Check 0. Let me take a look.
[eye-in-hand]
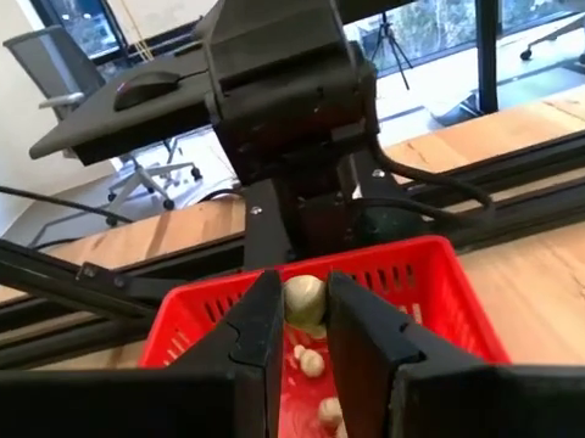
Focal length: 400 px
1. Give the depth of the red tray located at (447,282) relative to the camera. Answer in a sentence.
Looking through the camera, the red tray located at (447,282) is about 7.2 inches away.
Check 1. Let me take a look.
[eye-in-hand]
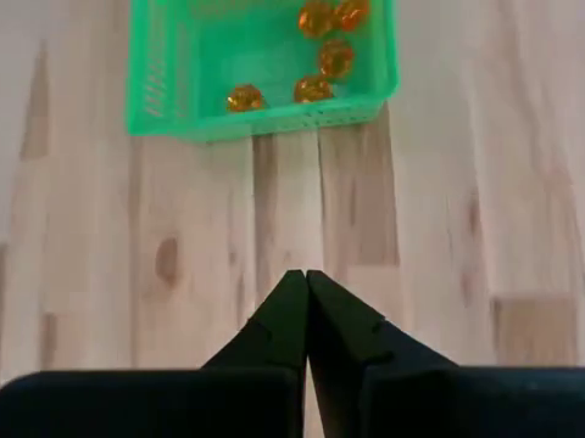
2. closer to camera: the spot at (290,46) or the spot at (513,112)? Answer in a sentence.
Checking the spot at (290,46) against the spot at (513,112), the one with less depth is the spot at (513,112).
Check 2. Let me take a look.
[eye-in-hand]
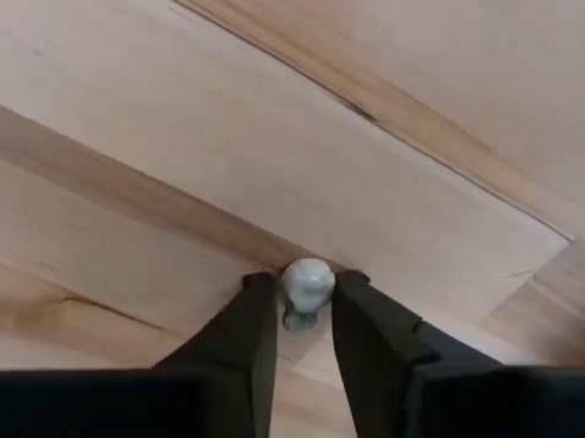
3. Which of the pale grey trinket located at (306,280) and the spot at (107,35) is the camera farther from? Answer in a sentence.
Out of the pale grey trinket located at (306,280) and the spot at (107,35), the one further from the camera is the pale grey trinket located at (306,280).
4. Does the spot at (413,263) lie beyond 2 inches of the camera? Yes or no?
yes
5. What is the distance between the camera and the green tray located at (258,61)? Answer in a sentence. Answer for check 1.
The image puts the green tray located at (258,61) at a depth of 10.4 inches.
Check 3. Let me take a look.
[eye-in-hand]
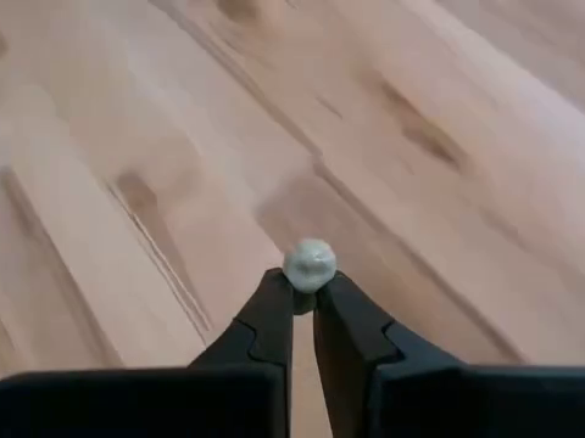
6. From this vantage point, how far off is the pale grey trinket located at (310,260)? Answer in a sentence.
The image puts the pale grey trinket located at (310,260) at a depth of 3.9 inches.
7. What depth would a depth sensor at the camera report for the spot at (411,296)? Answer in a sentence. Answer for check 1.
The distance between the lens and the spot at (411,296) is 8.8 inches.
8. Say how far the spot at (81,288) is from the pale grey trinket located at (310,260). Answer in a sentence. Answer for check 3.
The actual distance between the spot at (81,288) and the pale grey trinket located at (310,260) is close to 5.9 inches.
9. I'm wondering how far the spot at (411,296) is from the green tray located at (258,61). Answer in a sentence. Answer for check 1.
The direct distance between the green tray located at (258,61) and the spot at (411,296) works out to 7.0 inches.
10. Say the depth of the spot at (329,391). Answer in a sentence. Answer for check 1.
The spot at (329,391) lies at roughly 3.1 inches from the camera.
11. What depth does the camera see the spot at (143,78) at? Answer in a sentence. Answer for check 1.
The distance from the camera to the spot at (143,78) is 9.0 inches.
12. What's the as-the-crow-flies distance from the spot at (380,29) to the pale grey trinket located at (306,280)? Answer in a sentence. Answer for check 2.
In the real scene, the spot at (380,29) and the pale grey trinket located at (306,280) are separated by 2.0 inches, point to point.
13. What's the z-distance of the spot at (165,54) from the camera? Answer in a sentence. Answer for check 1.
The camera sees the spot at (165,54) at a depth of 9.7 inches.
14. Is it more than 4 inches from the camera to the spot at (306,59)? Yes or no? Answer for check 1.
yes
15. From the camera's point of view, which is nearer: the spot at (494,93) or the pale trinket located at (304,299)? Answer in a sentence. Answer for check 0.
Of the pale trinket located at (304,299) and the spot at (494,93), the one nearer the lens is the pale trinket located at (304,299).
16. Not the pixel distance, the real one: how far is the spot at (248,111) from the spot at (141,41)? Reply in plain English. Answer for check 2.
Straight-line distance, the spot at (248,111) to the spot at (141,41): 0.8 inches.
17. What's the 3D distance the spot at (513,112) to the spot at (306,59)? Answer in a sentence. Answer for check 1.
Measured in 3D, the distance from the spot at (513,112) to the spot at (306,59) is 4.9 inches.
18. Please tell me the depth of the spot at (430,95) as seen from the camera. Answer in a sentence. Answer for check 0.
Judging by eye, the spot at (430,95) is 104.5 inches from the camera.
